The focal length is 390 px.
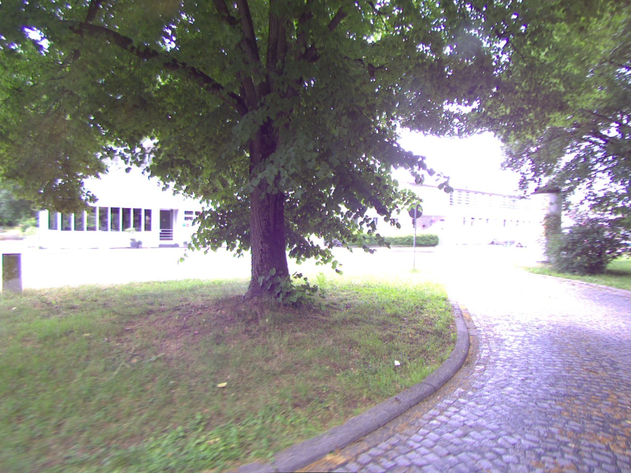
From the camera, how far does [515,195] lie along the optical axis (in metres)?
17.8

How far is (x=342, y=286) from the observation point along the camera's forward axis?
386 inches

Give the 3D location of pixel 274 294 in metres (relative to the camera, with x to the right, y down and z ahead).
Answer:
(-0.67, 0.93, 6.41)

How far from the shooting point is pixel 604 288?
11173 millimetres

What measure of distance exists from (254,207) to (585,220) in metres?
14.9

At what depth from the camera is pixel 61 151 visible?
22.2 feet

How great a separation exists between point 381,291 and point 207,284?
4.19 metres

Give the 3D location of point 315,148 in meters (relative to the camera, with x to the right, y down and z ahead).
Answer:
(0.00, -1.03, 4.74)

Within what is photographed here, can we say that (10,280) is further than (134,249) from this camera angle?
No

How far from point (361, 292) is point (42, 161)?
6.78 meters

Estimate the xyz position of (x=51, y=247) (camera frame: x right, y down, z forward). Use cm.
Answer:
(-1552, 62, 2285)

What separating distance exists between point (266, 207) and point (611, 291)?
32.6ft

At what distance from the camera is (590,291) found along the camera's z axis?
34.7 ft

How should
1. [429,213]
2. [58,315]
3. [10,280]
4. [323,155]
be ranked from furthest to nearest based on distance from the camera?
[429,213], [10,280], [58,315], [323,155]

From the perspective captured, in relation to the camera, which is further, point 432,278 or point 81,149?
point 432,278

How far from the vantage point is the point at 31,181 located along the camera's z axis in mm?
6455

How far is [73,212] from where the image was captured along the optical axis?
736 cm

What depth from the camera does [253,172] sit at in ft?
18.2

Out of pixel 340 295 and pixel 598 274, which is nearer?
pixel 340 295

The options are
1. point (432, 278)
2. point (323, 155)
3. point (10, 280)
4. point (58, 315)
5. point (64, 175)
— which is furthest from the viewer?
point (432, 278)

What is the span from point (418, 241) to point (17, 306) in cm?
3867

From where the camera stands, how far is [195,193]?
34.8 feet

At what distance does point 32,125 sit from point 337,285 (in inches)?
282
